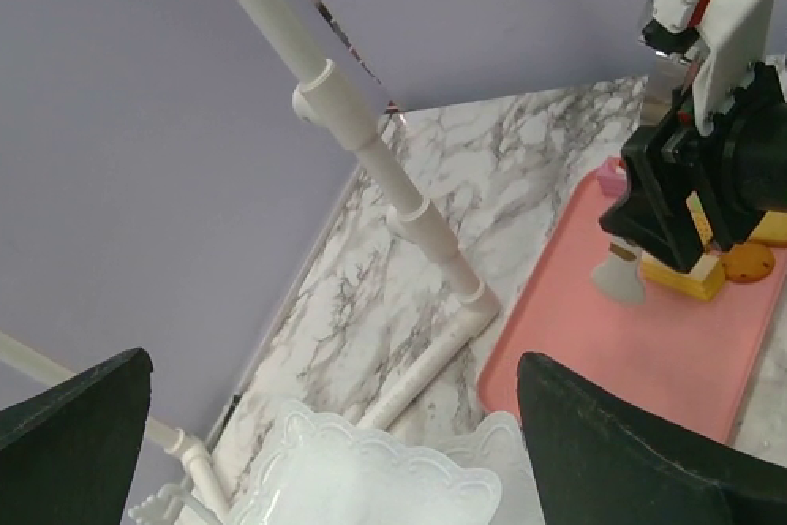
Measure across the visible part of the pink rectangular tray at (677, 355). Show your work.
Actual size ≈ 21.7 cm
Edges: (525, 289), (760, 345)
Size in the image = sqrt((760 - 525)^2 + (345 - 289)^2) = 242 px
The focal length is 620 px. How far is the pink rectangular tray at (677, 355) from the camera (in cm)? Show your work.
Depth = focal length * actual size / size in the image = 620 * 21.7 / 242 = 55.6 cm
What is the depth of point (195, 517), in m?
0.740
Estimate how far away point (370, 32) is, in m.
0.928
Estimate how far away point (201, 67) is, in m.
0.776
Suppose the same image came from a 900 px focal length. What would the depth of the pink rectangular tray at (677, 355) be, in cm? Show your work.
Depth = focal length * actual size / size in the image = 900 * 21.7 / 242 = 80.7 cm
